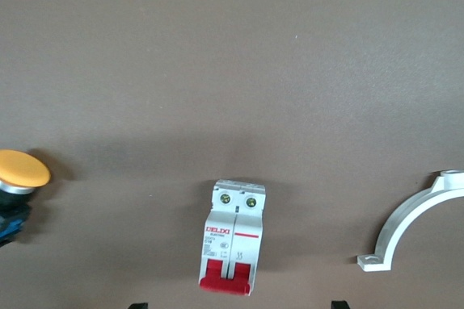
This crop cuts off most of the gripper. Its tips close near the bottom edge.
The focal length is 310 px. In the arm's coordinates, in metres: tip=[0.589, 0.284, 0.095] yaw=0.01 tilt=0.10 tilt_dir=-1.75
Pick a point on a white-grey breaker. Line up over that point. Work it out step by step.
White-grey breaker: pixel (233, 236)
Going straight down, the gripper lands at: (244, 275)
Gap right in the picture ≈ -0.007 m
Gap up in the picture ≈ 0.025 m
Picture right, in the arm's axes = (cos(yaw), sin(yaw)) = (cos(0.01), sin(0.01)) = (1.000, 0.010)
Picture up, in the arm's axes = (-sin(yaw), cos(yaw)) = (-0.010, 1.000)
Move = gap right * picture right + gap up * picture up = -0.007 * (1.000, 0.010) + 0.025 * (-0.010, 1.000) = (-0.007, 0.025) m
Target = tip + move = (0.589, 0.284) + (-0.007, 0.025) = (0.582, 0.309) m
Distance to move = sqrt((-0.007)^2 + 0.025^2) = 0.026 m
Already lined up (within 0.02 m)? 0.026 >= 0.02, so no
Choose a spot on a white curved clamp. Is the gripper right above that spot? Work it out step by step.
White curved clamp: pixel (455, 185)
Going straight down, the gripper lands at: (244, 275)
Gap right in the picture ≈ 0.160 m
Gap up in the picture ≈ 0.047 m
Picture right, in the arm's axes = (cos(yaw), sin(yaw)) = (cos(0.01), sin(0.01)) = (1.000, 0.010)
Picture up, in the arm's axes = (-sin(yaw), cos(yaw)) = (-0.010, 1.000)
Move = gap right * picture right + gap up * picture up = 0.160 * (1.000, 0.010) + 0.047 * (-0.010, 1.000) = (0.160, 0.049) m
Target = tip + move = (0.589, 0.284) + (0.160, 0.049) = (0.749, 0.333) m
Distance to move = sqrt(0.160^2 + 0.049^2) = 0.167 m
Lined up (within 0.02 m)? 0.167 >= 0.02, so no
